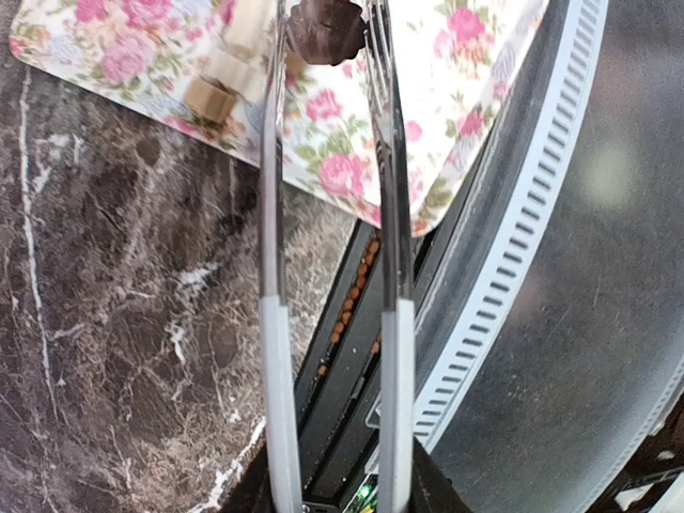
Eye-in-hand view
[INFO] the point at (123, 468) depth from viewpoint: 24.9cm.
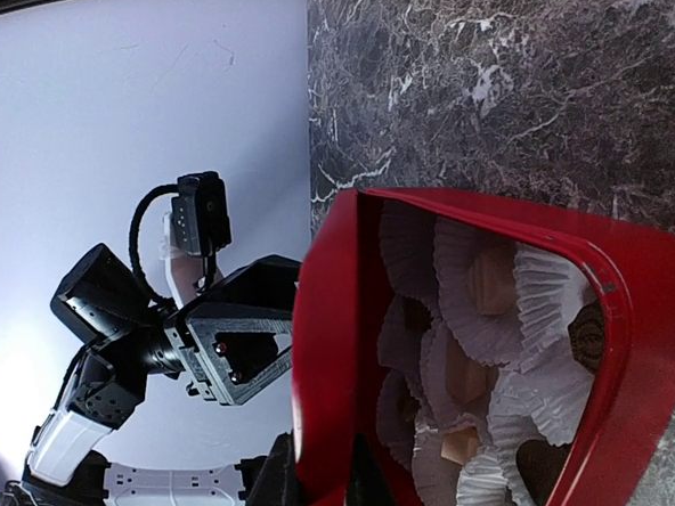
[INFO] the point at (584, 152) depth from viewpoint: 12.9cm.
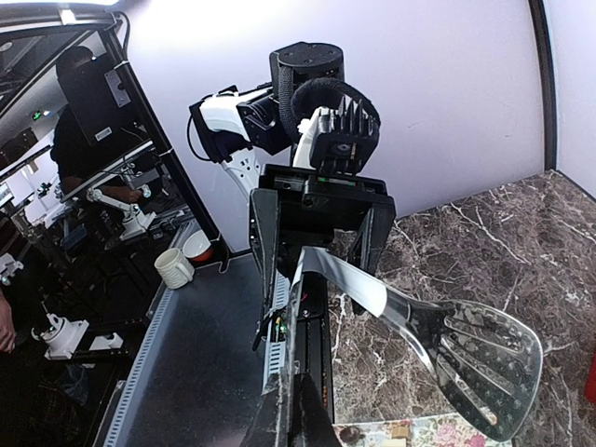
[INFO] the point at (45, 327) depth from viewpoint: 74.2cm.
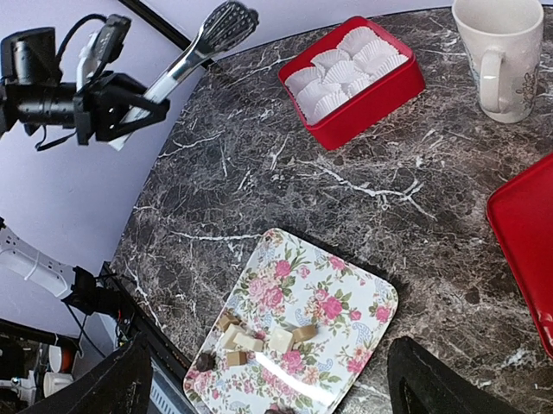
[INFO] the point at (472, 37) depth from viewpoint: 19.0cm.
